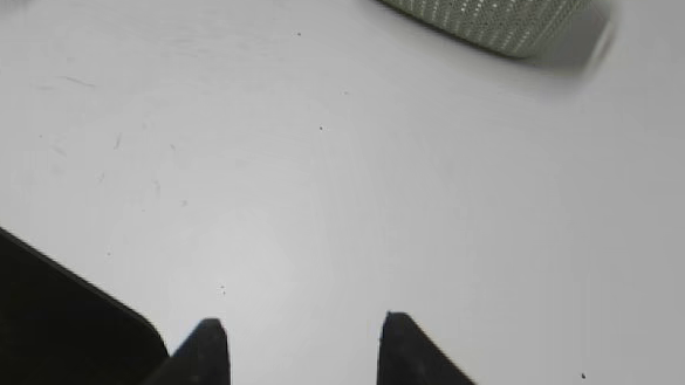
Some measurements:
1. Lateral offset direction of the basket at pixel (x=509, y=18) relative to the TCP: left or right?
right
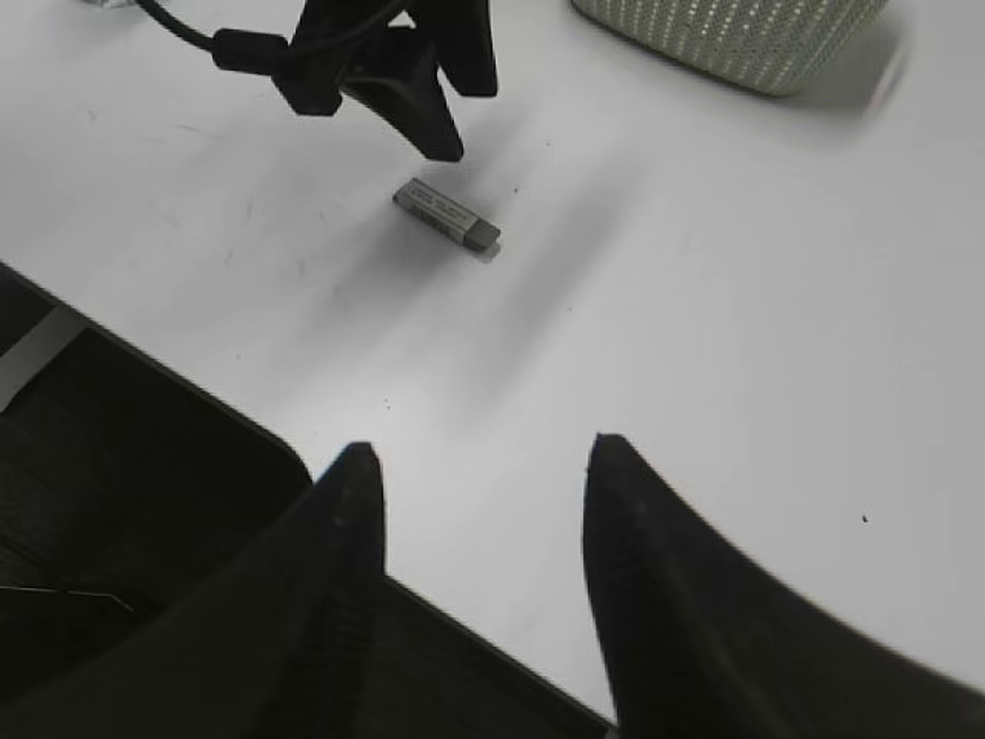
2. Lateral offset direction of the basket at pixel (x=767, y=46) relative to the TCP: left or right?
right
